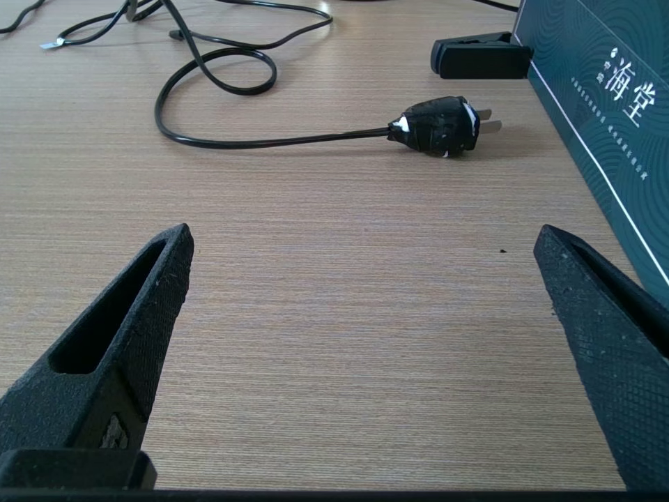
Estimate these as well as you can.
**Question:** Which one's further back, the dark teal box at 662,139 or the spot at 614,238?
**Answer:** The spot at 614,238 lies farther out.

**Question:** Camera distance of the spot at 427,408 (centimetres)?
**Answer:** Its depth is about 14.3 centimetres.

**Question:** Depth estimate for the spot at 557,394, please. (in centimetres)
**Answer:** The depth is 14.5 centimetres.

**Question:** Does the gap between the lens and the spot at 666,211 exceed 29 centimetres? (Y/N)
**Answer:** N

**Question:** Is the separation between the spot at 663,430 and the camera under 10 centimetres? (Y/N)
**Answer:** Y

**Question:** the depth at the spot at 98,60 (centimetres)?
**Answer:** Estimated at 33.8 centimetres.

